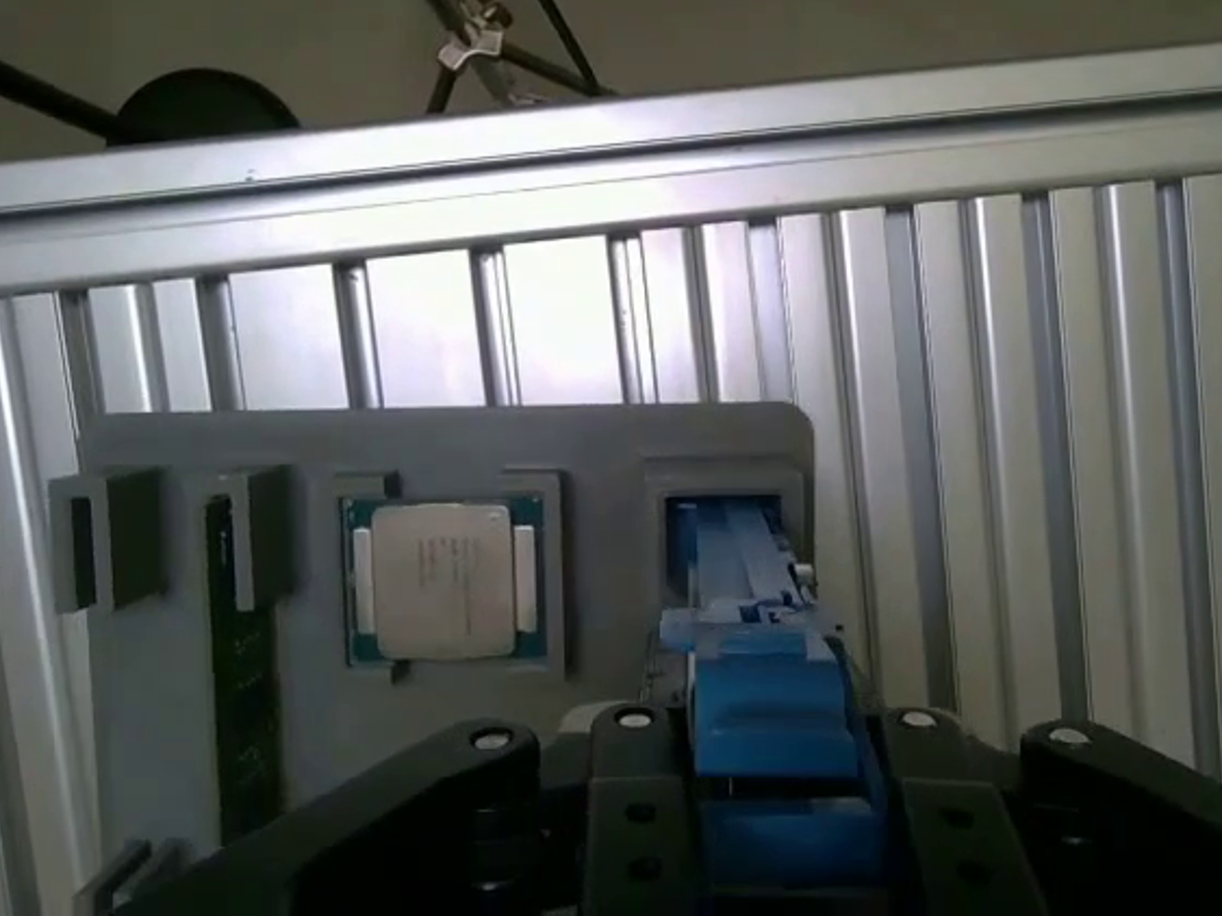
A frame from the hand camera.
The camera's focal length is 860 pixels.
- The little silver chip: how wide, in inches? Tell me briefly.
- 1.5 inches wide.
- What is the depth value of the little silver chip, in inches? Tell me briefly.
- Roughly 9.1 inches from the viewpoint.
